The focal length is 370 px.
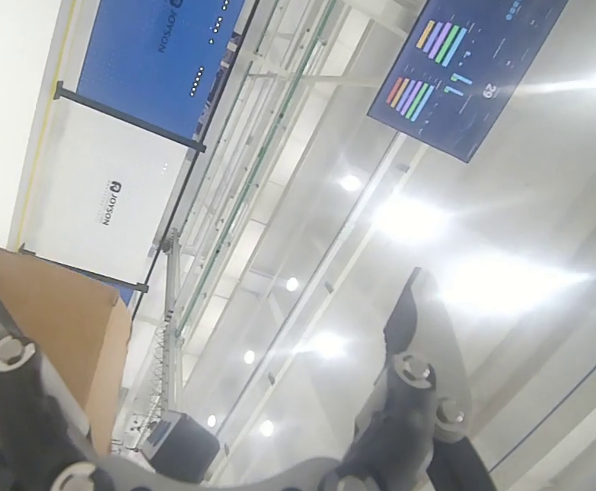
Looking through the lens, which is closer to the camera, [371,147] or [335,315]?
[371,147]

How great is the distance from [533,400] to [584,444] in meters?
0.69

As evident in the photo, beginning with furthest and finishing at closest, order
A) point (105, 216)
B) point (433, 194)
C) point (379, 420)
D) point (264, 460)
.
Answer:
point (264, 460), point (433, 194), point (105, 216), point (379, 420)

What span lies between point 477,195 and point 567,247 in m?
1.20

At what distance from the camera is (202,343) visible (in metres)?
6.37

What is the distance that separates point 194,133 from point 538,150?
3.38m

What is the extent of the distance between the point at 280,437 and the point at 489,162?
505.8cm

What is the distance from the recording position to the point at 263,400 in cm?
583.1

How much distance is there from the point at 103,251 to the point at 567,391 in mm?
5304

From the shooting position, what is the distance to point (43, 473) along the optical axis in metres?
0.06

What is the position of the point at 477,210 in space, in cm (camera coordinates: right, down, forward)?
(190.7, -36.9, 434.6)

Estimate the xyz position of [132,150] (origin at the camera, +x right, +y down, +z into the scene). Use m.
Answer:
(-1.340, -0.791, 2.802)

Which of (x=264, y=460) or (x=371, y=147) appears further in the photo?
(x=264, y=460)

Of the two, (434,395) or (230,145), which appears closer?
(434,395)

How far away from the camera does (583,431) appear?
4468 mm

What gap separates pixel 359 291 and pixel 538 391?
2.36 meters

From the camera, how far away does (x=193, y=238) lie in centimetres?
536.0

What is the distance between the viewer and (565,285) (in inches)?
183.49

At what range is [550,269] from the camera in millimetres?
4609

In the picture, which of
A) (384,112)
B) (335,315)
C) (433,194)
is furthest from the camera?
(335,315)

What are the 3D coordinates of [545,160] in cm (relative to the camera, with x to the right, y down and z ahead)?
(241.8, -83.4, 404.7)

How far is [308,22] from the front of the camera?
405.2cm

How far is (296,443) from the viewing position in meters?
5.96
